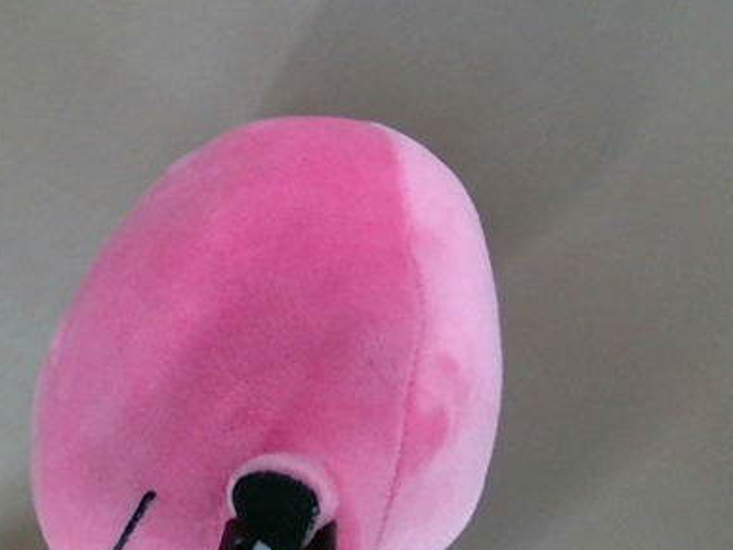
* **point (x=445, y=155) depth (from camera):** 372 mm
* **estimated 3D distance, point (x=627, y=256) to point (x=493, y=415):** 239 mm
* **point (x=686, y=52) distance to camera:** 357 mm
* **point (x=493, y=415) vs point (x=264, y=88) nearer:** point (x=493, y=415)
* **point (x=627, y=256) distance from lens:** 396 mm
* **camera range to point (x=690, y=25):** 353 mm
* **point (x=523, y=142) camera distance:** 370 mm
